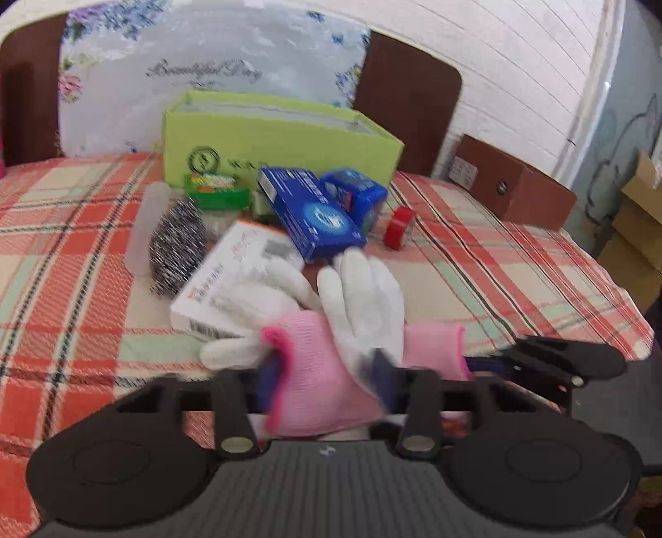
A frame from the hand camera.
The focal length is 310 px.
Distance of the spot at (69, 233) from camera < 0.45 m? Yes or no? Yes.
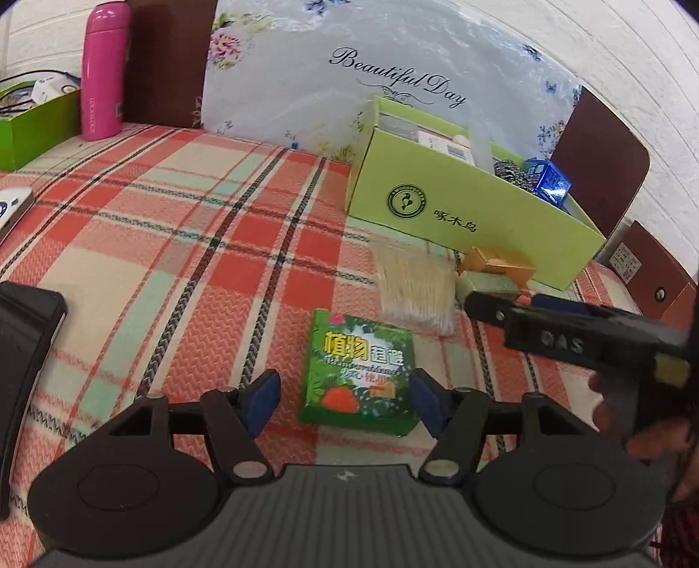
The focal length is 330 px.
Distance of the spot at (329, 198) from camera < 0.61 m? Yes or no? Yes.
